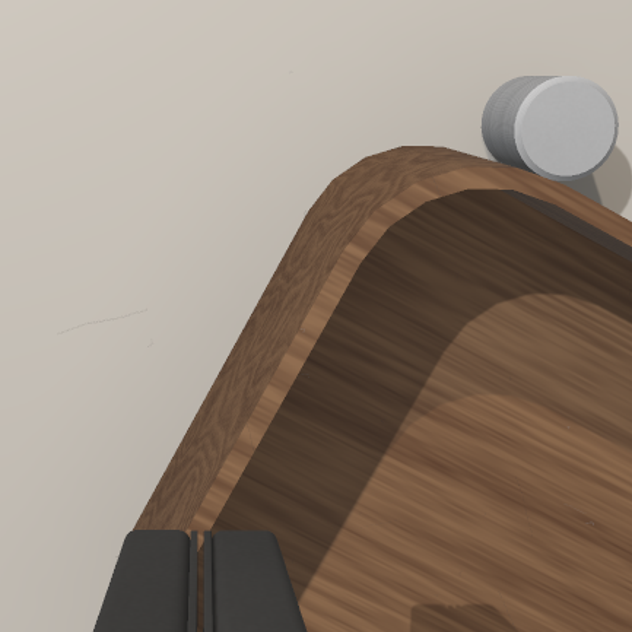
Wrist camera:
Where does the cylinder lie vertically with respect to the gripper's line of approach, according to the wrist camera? up: 6 centimetres
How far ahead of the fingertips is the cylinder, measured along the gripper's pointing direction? 12 centimetres
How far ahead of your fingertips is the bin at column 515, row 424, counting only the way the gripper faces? 15 centimetres
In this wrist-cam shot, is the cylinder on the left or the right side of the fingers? right
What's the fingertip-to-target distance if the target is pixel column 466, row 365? 16 centimetres
